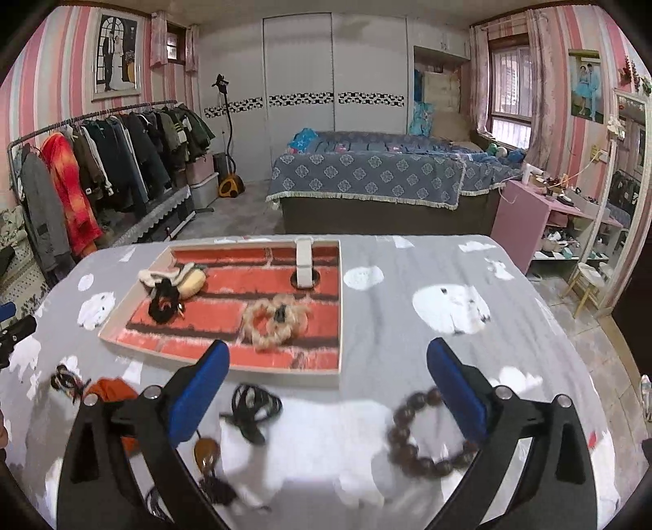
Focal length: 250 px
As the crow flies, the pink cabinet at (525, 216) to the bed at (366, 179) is 1.123 m.
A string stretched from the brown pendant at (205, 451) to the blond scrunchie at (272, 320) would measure 0.169 m.
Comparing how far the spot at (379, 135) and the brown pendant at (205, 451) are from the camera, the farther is the spot at (379, 135).
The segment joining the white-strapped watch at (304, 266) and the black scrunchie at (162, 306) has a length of 0.213 m.
